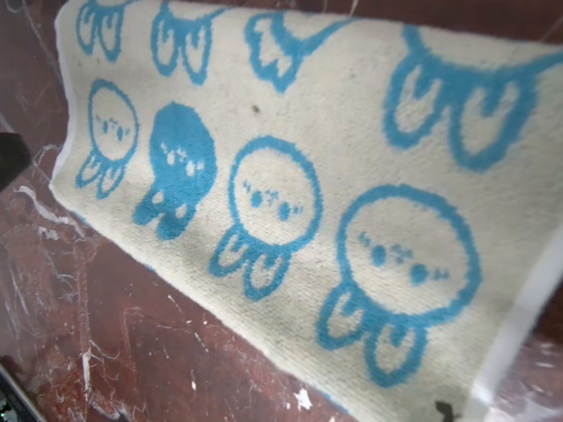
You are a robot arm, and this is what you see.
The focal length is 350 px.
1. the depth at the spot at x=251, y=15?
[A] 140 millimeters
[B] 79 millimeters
[A]
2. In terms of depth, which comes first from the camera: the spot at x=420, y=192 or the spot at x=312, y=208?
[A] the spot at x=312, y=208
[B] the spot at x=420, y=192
[B]
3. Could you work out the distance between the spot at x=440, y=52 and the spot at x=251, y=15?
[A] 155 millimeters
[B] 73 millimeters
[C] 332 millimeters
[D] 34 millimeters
[B]
